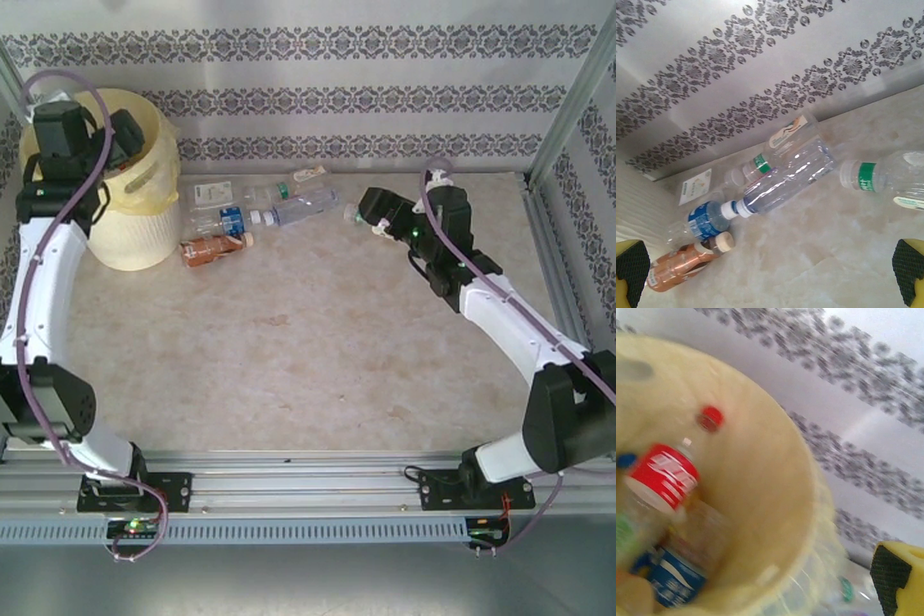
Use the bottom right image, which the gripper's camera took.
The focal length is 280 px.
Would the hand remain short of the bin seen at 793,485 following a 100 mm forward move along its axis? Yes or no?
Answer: yes
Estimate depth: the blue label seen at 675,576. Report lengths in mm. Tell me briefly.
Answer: Looks like 313 mm.
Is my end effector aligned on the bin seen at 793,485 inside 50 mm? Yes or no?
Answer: no
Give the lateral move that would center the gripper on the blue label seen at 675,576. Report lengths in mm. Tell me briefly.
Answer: Should be 67 mm to the left.
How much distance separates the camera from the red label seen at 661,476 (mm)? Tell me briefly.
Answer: Roughly 264 mm from the viewpoint.
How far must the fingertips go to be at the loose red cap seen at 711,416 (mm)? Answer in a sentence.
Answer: The gap is 250 mm.
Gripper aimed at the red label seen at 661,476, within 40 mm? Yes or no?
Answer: no
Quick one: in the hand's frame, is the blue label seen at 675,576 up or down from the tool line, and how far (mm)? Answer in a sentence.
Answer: You need 193 mm down.
